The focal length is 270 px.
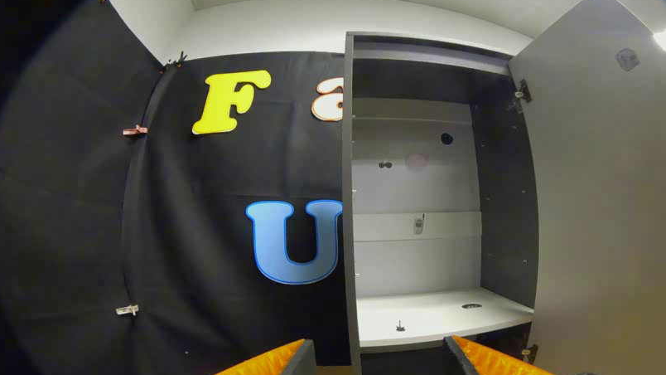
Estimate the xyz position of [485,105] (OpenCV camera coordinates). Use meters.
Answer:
(0.406, -0.271, 0.613)

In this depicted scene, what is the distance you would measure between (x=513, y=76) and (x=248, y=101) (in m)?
0.872

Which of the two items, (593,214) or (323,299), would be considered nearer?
(593,214)

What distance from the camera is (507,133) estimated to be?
0.513 metres

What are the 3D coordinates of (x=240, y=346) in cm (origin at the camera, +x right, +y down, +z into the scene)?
(-36.0, 61.9, 74.9)

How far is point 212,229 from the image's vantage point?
824 mm

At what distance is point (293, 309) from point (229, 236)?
34.6 centimetres

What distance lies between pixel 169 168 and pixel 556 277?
1170 millimetres

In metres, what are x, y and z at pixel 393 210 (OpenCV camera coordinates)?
(0.164, 0.069, 0.699)

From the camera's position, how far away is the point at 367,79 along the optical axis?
0.606 meters

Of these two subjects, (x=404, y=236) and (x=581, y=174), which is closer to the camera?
(x=581, y=174)

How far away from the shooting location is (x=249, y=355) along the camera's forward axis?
0.745 meters

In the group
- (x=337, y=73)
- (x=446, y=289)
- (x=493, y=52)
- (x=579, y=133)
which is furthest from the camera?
(x=337, y=73)

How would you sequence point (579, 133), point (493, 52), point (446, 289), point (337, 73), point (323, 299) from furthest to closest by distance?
point (337, 73), point (323, 299), point (446, 289), point (493, 52), point (579, 133)

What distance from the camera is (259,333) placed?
0.761m

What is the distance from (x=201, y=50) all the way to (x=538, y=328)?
165.5cm

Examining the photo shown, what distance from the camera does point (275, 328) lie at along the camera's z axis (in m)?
0.767

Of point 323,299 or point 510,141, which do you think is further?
point 323,299

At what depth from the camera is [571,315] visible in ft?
0.789

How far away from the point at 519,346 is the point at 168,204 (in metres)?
1.141

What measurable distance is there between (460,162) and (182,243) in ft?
3.123

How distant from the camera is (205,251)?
2.648 ft

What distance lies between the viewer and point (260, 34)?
1.065 meters
